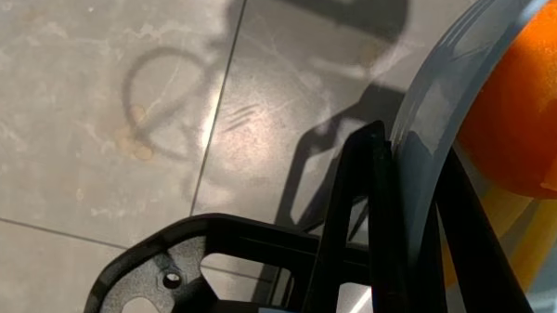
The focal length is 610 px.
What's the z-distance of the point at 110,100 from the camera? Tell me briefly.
I'd estimate 81.9 centimeters.
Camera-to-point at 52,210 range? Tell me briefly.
About 86.5 centimeters.
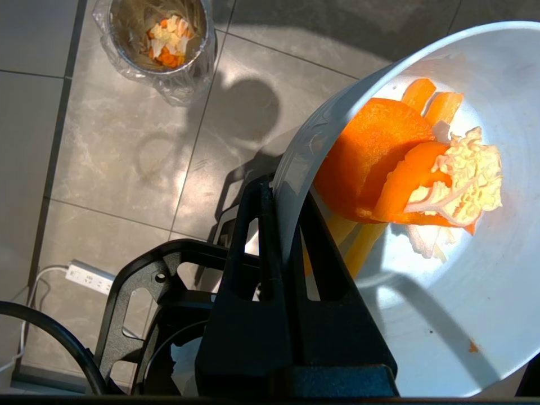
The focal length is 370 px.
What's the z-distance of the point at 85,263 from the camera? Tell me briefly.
I'd estimate 112.3 centimeters.
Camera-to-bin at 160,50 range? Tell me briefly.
About 92.7 centimeters.
